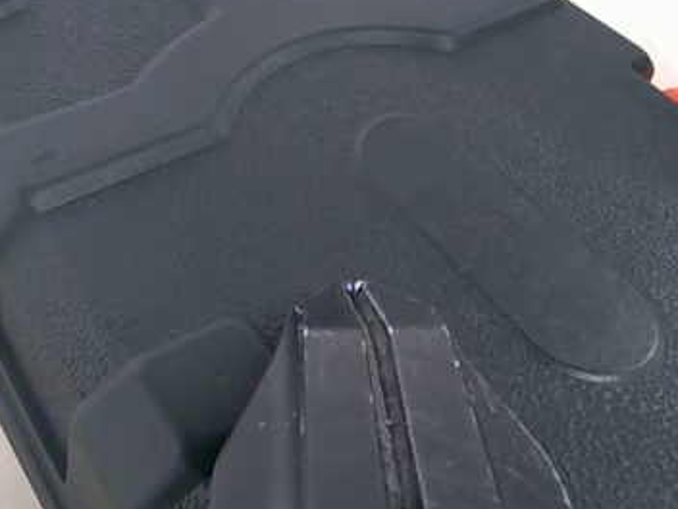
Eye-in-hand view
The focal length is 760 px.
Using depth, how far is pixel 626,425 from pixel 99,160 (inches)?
3.6 inches
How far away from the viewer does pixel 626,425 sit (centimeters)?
11.0 centimeters
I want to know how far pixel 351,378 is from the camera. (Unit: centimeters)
7.2 centimeters
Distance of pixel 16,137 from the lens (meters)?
0.124 meters
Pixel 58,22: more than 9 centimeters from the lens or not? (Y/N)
Y
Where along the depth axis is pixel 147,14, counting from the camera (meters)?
0.154 meters
